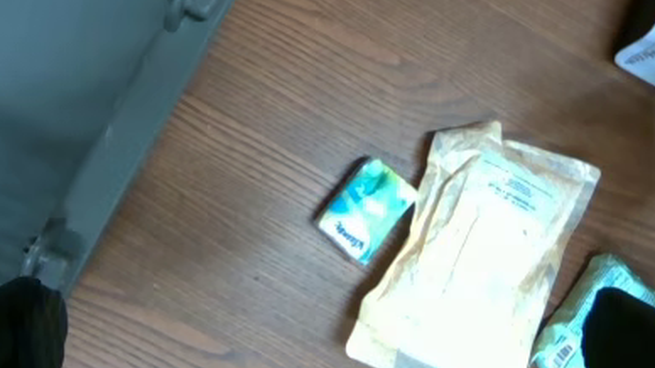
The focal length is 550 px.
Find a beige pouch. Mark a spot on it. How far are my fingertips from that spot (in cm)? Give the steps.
Where the fingertips would meet: pixel (312, 312), depth ≈ 9.5 cm
Beige pouch: pixel (453, 309), depth ≈ 43.6 cm
Ahead = object depth − fingertip depth = 43.6 − 9.5 = 34.1 cm
Right of the fingertips ≈ 10.9 cm
Down from the fingertips ≈ 11.9 cm
Total distance = √(ahead² + right² + down²) = √(34.1² + 10.9² + 11.9²) = 37.7 cm
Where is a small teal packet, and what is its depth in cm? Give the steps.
Location: (373, 200)
Edge pixels: (338, 245), (394, 173)
Apparent size = √((394 − 338)² + (245 − 173)²) = 91 px
Actual size ≈ 7.3 cm
Distance from the camera = focal length × actual size / apparent size = 550 × 7.3 / 91 = 44.1 cm
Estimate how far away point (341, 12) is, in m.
0.488
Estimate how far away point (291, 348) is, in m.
0.445
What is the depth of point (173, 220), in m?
0.445
